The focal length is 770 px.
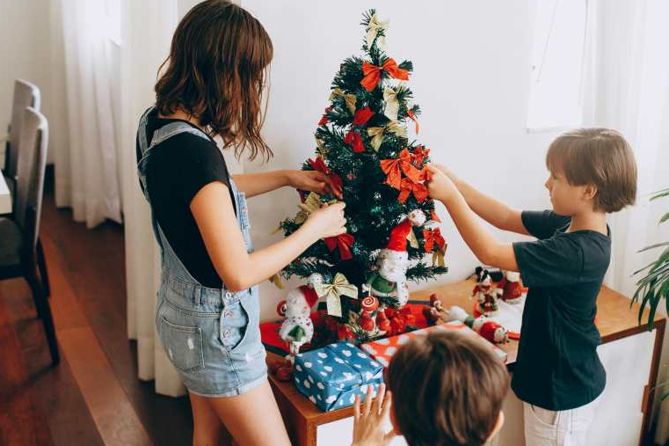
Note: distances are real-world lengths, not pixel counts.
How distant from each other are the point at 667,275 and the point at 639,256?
2.36 ft

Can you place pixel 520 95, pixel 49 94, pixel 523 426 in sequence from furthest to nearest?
pixel 49 94 > pixel 520 95 > pixel 523 426

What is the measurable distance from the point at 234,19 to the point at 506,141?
1320mm

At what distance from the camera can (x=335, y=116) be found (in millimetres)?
1941

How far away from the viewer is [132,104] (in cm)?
265

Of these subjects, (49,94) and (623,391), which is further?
(49,94)

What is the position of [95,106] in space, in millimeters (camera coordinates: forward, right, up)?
(4424, -1358, 666)

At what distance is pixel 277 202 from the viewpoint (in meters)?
2.25

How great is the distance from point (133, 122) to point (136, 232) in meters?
0.40

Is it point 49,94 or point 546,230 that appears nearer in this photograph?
point 546,230

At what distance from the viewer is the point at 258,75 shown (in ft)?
5.19

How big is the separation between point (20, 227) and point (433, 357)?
8.01 ft

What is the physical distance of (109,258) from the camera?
4097 millimetres

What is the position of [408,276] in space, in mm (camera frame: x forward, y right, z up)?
(2163, 209, -152)

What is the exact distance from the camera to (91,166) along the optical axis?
444 centimetres

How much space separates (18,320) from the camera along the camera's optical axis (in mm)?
3417

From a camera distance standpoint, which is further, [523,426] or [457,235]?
[457,235]

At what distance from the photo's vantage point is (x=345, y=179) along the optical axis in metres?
1.93

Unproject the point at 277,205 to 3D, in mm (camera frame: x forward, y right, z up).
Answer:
(2257, -167, 52)

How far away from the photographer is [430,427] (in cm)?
110

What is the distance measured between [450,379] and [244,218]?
75 centimetres

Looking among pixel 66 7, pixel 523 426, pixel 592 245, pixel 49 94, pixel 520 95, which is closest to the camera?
pixel 592 245

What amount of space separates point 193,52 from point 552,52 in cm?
164
